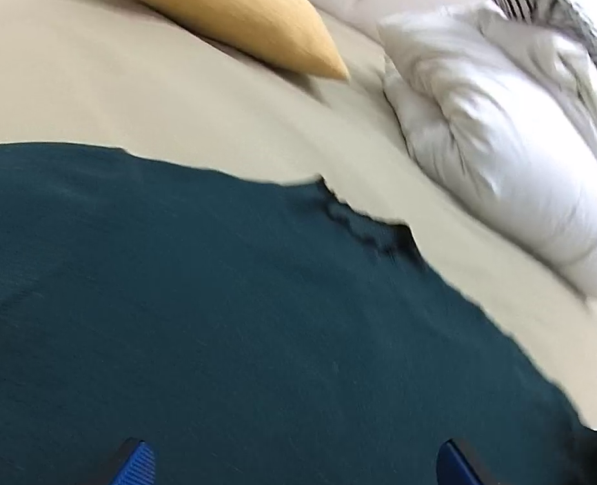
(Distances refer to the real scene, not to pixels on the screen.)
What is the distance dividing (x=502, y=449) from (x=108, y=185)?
1.007ft

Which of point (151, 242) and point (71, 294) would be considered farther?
point (151, 242)

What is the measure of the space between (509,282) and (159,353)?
0.455m

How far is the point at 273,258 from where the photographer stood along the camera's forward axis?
0.230 m

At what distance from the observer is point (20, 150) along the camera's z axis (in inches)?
6.85

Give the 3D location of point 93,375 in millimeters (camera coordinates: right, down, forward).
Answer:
(-76, 45, 125)

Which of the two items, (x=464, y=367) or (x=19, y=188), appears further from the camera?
(x=464, y=367)

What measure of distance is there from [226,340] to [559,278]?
0.758 meters

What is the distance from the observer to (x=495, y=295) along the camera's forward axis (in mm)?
406

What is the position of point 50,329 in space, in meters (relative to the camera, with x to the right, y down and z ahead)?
(-0.094, 0.028, 0.127)

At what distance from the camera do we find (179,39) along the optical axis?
422 millimetres

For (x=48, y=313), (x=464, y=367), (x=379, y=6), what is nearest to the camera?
(x=48, y=313)

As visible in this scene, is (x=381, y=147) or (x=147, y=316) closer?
(x=147, y=316)

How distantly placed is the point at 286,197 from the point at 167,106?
0.125 m

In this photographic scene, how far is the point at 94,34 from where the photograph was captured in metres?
0.328

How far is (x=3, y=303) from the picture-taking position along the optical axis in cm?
12.2

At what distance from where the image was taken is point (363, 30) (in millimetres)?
1474

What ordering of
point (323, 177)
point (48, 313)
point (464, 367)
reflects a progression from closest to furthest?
point (48, 313) < point (464, 367) < point (323, 177)

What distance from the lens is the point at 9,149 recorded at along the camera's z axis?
0.560ft

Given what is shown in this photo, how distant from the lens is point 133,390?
13.0 cm

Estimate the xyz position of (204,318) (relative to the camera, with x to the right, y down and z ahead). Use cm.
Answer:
(-4.2, 3.3, 17.1)

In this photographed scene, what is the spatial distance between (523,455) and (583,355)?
412 millimetres

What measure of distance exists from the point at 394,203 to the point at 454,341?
165mm
